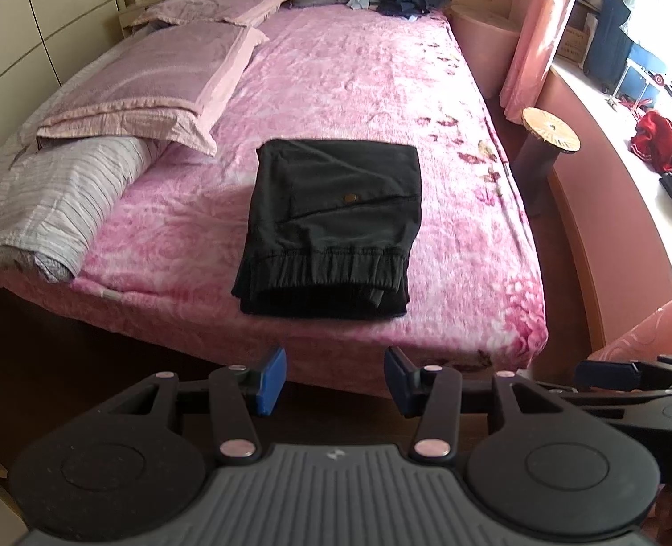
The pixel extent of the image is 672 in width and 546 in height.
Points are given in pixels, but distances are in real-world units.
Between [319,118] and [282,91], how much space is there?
7.67 inches

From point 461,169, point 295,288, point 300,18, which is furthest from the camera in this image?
point 300,18

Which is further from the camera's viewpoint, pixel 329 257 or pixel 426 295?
pixel 426 295

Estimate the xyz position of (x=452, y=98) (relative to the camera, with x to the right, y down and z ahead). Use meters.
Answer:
(0.331, -0.498, 0.820)

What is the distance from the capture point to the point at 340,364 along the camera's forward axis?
52.2 cm

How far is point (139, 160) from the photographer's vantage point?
59.7cm

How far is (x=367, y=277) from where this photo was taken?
352mm

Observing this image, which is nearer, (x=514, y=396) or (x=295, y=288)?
(x=514, y=396)

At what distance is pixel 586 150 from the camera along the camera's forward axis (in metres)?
1.066

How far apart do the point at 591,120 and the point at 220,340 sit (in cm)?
156.0

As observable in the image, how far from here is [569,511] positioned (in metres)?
0.035

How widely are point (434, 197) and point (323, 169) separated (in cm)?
23.6

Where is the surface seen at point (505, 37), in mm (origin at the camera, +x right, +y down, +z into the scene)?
(963, -1340, 1363)

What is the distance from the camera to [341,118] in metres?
0.750

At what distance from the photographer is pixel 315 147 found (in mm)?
506

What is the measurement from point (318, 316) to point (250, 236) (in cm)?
13.9

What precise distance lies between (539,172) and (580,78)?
0.814 metres

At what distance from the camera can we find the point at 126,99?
21.19 inches

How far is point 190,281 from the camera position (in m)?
0.489

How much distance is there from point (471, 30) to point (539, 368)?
176.4 centimetres

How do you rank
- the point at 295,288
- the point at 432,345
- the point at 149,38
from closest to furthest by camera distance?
the point at 295,288 < the point at 432,345 < the point at 149,38

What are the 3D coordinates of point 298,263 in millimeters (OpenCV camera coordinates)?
(-41, -11, 369)

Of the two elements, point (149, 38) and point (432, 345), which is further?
point (149, 38)
